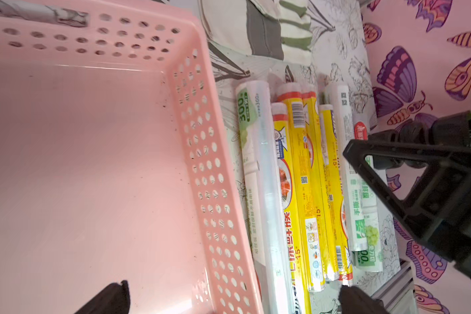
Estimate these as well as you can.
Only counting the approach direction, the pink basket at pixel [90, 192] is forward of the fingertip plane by 11.7 centimeters.
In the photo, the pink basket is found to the left of the gripper.
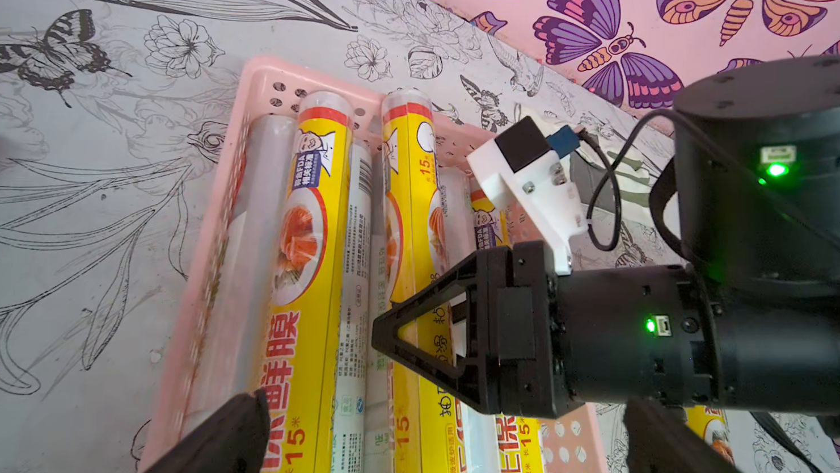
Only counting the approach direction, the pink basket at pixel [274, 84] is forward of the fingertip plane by 21.1 centimeters.
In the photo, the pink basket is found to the left of the gripper.
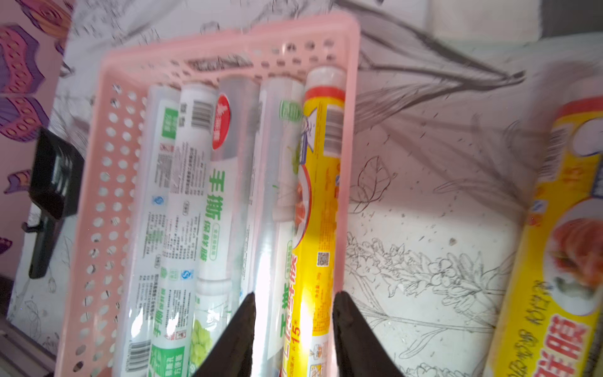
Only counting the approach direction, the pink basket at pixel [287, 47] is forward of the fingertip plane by 13.8 centimeters.
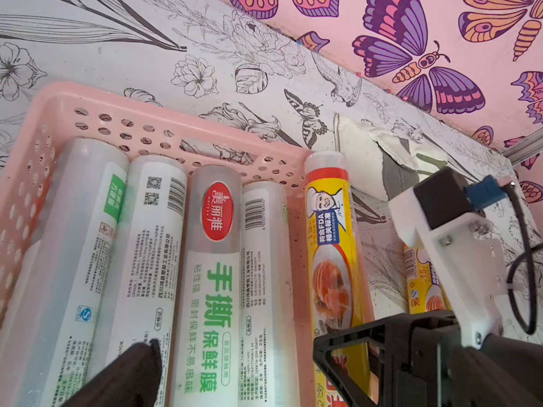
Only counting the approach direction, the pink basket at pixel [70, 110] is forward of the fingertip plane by 15.6 centimeters.
